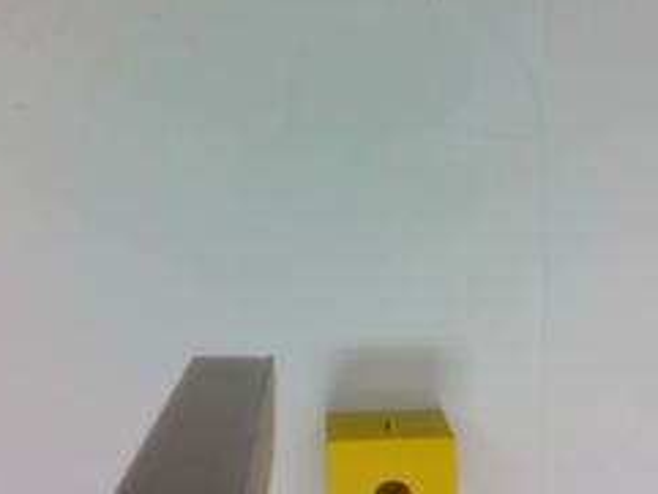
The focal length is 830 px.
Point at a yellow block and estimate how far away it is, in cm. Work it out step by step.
Pixel: (389, 451)
Endpoints: (329, 451), (454, 451)
Size in the image = 454 - 329 = 125 px
True size ≈ 4.9 cm
Depth = focal length * true size / size in the image = 830 * 4.9 / 125 = 32.5 cm
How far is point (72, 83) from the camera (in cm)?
35.1
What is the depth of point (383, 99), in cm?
35.1
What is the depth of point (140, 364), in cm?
35.6
